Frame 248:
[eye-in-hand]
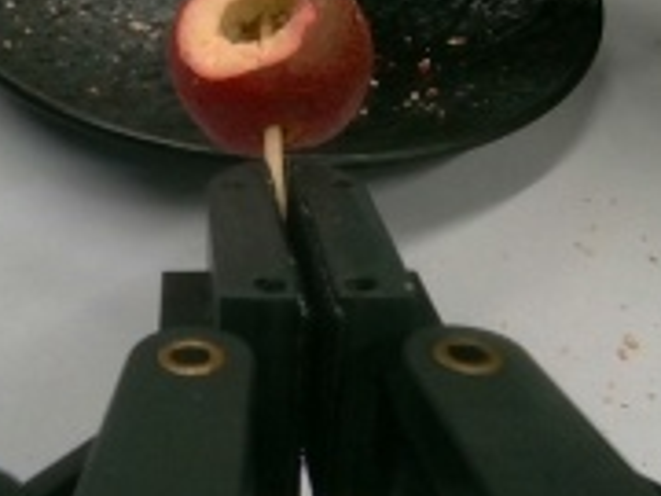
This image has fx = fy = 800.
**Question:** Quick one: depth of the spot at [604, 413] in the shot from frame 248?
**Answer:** Roughly 177 mm

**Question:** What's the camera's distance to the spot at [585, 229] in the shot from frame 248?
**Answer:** Roughly 213 mm

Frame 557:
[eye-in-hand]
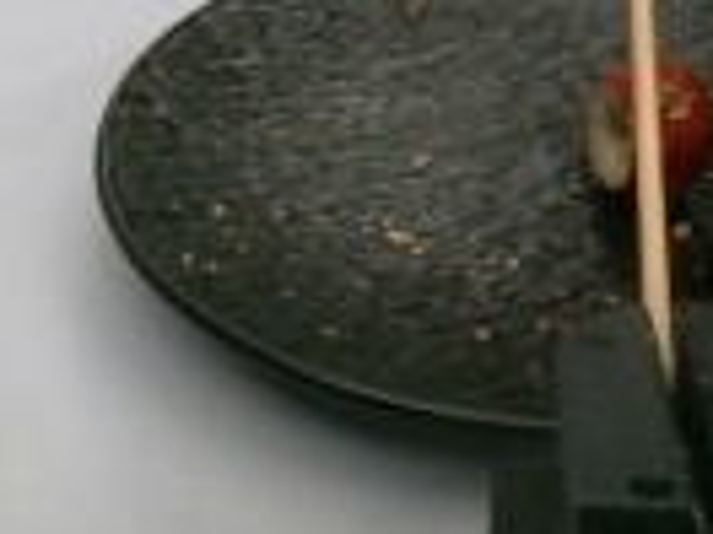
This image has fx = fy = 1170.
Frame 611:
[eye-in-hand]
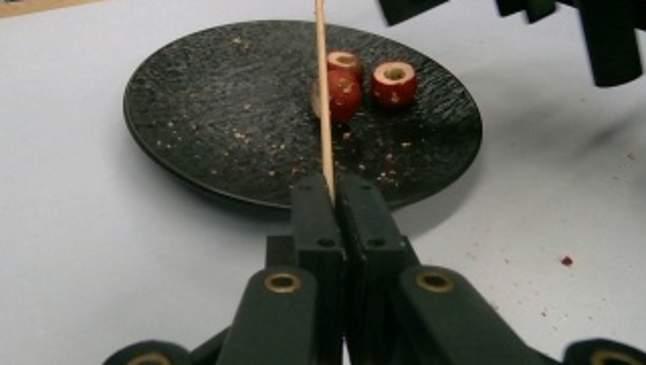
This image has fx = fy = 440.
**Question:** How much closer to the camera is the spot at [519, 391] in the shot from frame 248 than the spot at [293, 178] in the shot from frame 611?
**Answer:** 147 mm

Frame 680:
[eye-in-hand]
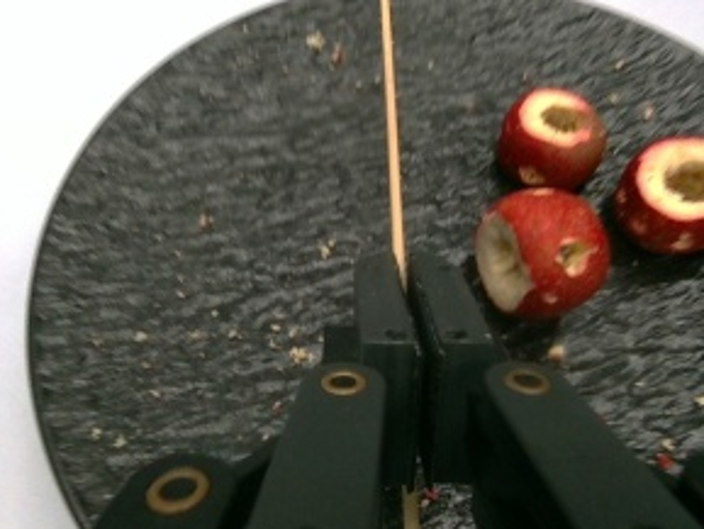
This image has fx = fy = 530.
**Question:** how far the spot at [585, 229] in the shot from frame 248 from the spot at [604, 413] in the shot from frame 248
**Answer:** Roughly 53 mm

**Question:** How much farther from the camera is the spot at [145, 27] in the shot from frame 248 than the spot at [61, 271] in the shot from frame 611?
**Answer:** 51 mm

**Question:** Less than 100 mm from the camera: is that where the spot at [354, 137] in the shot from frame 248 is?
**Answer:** No

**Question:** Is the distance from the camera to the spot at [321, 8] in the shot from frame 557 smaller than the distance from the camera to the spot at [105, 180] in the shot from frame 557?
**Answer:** No

